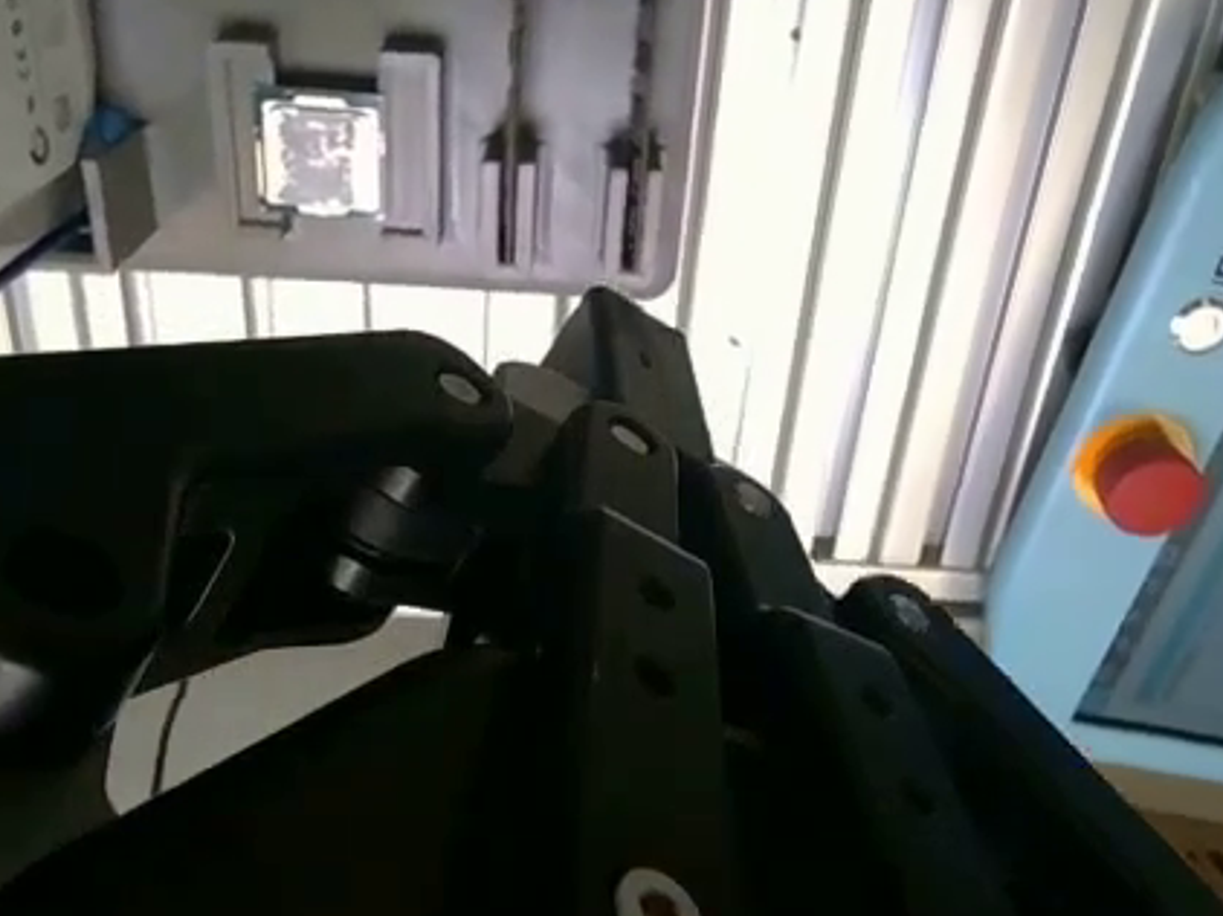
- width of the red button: 3.3 centimetres
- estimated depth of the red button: 33.6 centimetres
